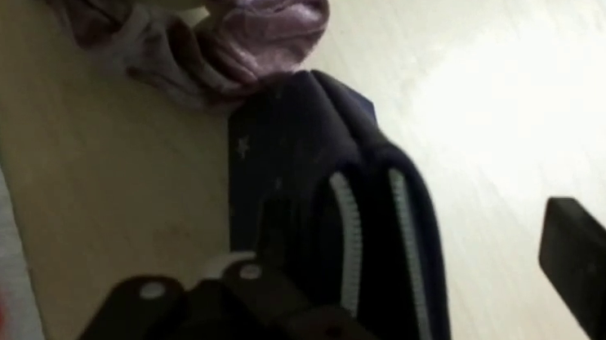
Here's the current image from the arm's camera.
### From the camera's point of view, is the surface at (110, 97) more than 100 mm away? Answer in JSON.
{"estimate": true}

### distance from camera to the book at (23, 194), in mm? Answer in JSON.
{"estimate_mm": null}

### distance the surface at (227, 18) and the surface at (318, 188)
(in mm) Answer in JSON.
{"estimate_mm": 100}

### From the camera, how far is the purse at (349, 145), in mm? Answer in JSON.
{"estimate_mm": 152}

